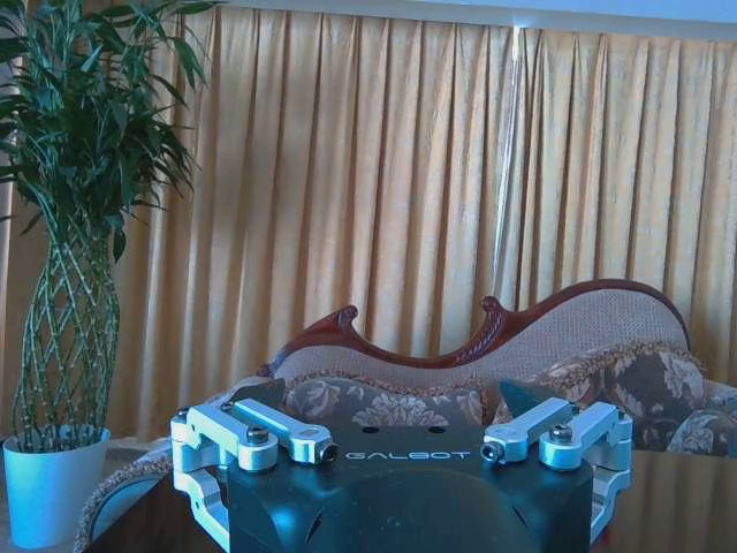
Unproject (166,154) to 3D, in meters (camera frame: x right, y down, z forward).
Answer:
(-0.898, -0.560, 1.988)

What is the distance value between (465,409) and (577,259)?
1.228 meters

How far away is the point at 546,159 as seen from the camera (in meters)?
2.327

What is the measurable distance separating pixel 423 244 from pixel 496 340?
0.705m

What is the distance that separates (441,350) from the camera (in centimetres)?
232.0

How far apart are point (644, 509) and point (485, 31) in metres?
2.404

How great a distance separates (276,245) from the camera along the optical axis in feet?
7.651

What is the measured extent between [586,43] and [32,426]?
300.8 cm

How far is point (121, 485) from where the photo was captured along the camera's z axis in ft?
2.949

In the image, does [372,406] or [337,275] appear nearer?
[372,406]

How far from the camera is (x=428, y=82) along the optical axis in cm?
230.7

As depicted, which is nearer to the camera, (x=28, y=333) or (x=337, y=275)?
(x=28, y=333)

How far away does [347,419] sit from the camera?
147.3 cm

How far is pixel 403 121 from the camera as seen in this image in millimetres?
2304

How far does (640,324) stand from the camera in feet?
5.617

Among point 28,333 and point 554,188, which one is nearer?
point 28,333

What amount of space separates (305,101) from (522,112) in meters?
1.105

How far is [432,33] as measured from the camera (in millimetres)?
2303

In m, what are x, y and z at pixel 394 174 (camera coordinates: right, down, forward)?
(0.122, -0.546, 2.305)

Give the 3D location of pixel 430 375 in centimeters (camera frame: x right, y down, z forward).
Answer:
(22.6, 35.2, 172.2)

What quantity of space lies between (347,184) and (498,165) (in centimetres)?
77.2
